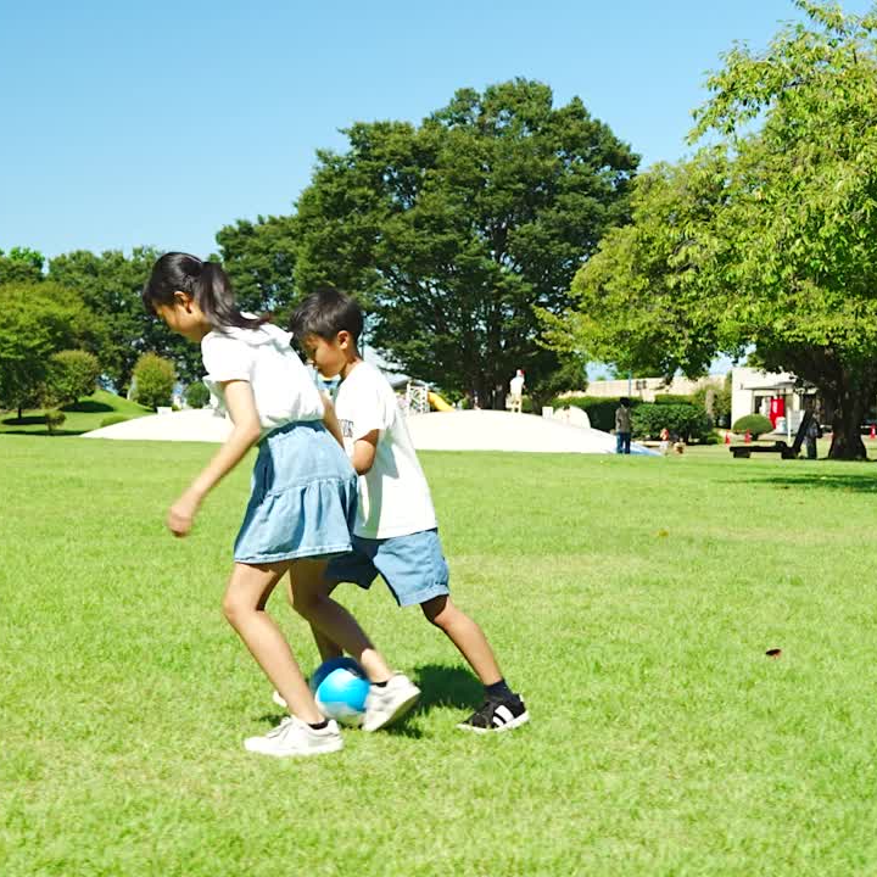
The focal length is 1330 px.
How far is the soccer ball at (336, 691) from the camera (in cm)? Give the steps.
Endpoints: (343, 656), (343, 725)
Real span ≈ 25.4 cm
Apparent span = 725 − 656 = 69 px
Distance from the camera = focal length × real span ÷ apparent span = 1330 × 25.4 ÷ 69 = 489.6 cm
